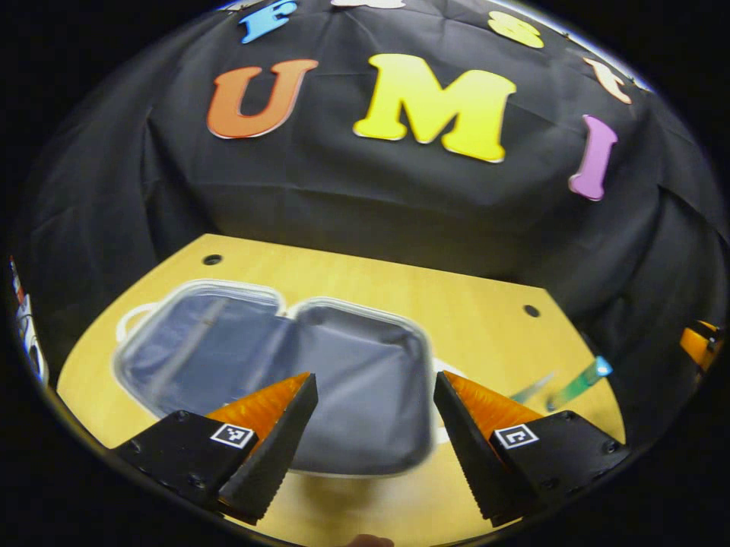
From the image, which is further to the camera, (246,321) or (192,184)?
(192,184)

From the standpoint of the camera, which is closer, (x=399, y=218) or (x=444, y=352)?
(x=444, y=352)

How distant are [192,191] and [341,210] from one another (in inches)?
17.92

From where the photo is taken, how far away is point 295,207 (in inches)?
21.47

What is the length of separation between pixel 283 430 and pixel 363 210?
1.696 ft

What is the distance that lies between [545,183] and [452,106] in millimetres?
288

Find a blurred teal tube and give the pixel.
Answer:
[577, 379]

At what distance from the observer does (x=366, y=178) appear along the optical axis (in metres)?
0.488

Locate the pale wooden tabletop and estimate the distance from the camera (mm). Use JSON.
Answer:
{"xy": [383, 281], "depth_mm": 538}

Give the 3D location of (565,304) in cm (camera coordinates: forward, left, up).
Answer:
(60.3, -67.5, -11.8)

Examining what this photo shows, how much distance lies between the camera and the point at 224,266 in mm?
491

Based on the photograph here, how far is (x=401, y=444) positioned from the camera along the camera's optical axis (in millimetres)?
209

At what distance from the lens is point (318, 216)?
555 millimetres

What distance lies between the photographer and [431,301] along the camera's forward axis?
0.492 metres

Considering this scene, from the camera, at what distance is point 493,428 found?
0.224 ft

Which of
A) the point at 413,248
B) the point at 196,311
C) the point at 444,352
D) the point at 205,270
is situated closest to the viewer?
the point at 196,311

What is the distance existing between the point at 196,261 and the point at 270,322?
0.359 m

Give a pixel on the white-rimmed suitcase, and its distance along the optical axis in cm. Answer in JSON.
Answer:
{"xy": [277, 365], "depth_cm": 26.2}

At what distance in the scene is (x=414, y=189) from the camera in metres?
0.486

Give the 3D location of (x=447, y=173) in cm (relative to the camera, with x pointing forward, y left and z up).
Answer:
(44.8, -17.1, 24.1)
